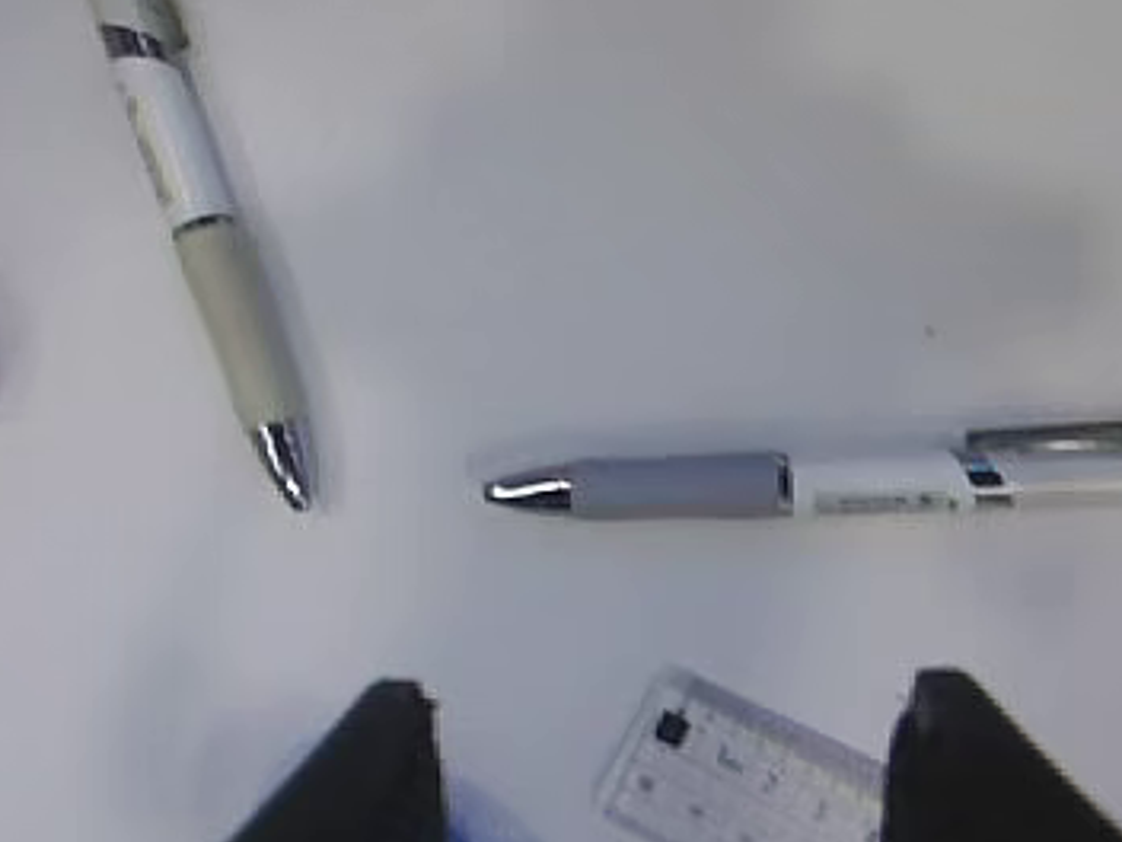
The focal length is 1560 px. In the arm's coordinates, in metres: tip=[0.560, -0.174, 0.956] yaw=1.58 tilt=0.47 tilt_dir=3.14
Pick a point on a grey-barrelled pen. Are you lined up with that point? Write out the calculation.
Grey-barrelled pen: pixel (890, 476)
Going straight down, the gripper lands at: (635, 573)
Offset right in the picture ≈ 0.046 m
Offset up in the picture ≈ 0.018 m
Picture right, in the arm's axes = (cos(yaw), sin(yaw)) = (cos(1.58), sin(1.58)) = (-0.009, 1.000)
Picture up, in the arm's axes = (-sin(yaw), cos(yaw)) = (-1.000, -0.009)
Move = offset right · picture right + offset up · picture up = 0.046 · (-0.009, 1.000) + 0.018 · (-1.000, -0.009) = (-0.018, 0.046) m
New position = tip + move = (0.560, -0.174) + (-0.018, 0.046) = (0.542, -0.128) m
Length of the move = √((-0.018)² + 0.046²) = 0.049 m
Lined up (within 0.02 m)? 0.049 ≥ 0.02, so no
